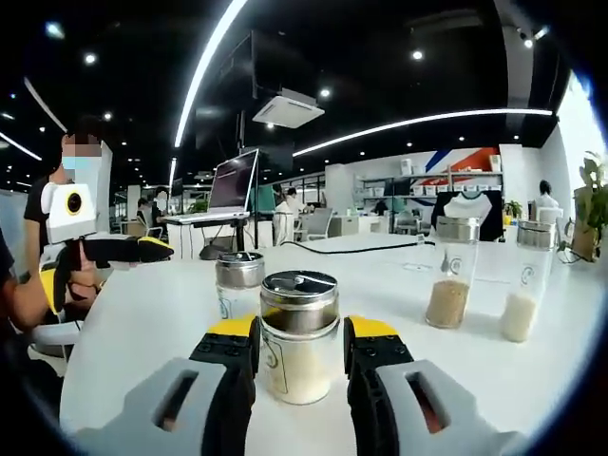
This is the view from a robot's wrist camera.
[INFO] the seasoning bottle at 298,337 range from camera: 8.9 cm
[INFO] camera range to the shorter steel-lidded jar at 238,283: 15.1 cm
[INFO] which nearer the surface at 156,270 or the white table at 142,313: the white table at 142,313
[INFO] straight-line distance the white table at 142,313 to the seasoning bottle at 298,337: 23.9 cm
[INFO] direct distance the surface at 445,150–the shorter steel-lidded jar at 238,283: 563.9 cm
